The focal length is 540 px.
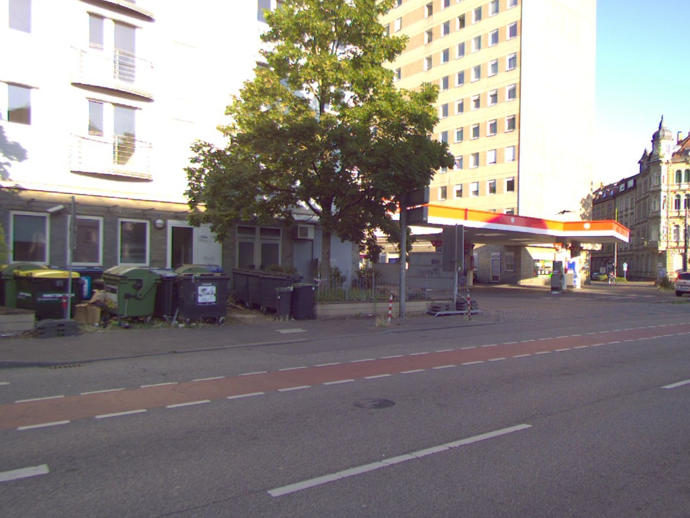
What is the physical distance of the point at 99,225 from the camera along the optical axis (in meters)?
19.2

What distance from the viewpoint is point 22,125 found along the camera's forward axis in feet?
58.7

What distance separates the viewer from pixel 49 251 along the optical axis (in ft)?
59.9

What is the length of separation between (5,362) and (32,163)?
10225 mm

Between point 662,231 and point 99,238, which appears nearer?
point 99,238

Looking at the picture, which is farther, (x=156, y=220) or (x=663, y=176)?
(x=663, y=176)

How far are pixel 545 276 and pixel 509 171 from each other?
33.3ft

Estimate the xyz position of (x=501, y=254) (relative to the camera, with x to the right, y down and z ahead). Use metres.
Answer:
(14.64, -0.35, 48.93)

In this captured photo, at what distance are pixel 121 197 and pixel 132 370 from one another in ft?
39.5

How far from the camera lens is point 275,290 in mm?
16606

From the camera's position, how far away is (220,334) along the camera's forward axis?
43.2 ft

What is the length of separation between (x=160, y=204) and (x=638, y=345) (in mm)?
16373

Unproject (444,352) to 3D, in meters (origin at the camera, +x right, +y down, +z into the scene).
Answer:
(1.94, 1.75, 10.25)

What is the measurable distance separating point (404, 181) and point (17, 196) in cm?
1204

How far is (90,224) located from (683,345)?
1800 centimetres

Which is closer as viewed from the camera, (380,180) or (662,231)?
(380,180)

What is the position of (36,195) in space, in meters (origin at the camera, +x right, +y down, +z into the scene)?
(-9.64, -1.92, 18.03)

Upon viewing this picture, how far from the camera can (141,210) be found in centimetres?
1970

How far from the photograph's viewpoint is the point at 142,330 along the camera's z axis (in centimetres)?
1338

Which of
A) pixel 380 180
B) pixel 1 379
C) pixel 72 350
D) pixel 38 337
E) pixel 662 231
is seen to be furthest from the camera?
pixel 662 231

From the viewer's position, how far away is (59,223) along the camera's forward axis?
60.2 feet

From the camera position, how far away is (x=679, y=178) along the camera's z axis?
7260 centimetres

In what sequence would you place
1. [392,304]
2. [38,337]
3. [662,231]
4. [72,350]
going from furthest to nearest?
1. [662,231]
2. [392,304]
3. [38,337]
4. [72,350]
